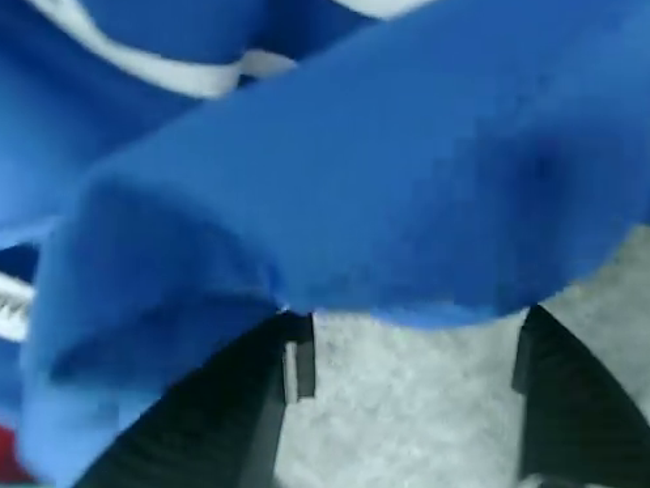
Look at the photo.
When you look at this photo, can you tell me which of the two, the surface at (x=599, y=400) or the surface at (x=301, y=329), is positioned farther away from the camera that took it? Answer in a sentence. That's the surface at (x=301, y=329).
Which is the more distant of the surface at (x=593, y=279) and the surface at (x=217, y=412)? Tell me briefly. The surface at (x=593, y=279).
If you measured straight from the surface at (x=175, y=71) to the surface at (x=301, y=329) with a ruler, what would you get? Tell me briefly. 58 mm
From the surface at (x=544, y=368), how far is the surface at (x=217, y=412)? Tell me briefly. roughly 57 mm
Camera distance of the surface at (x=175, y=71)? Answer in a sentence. The surface at (x=175, y=71) sits about 116 mm away.
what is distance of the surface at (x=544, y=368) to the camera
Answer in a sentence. That's 105 mm.
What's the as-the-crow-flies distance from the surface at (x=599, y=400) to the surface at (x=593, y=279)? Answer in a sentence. That's roughly 67 mm.
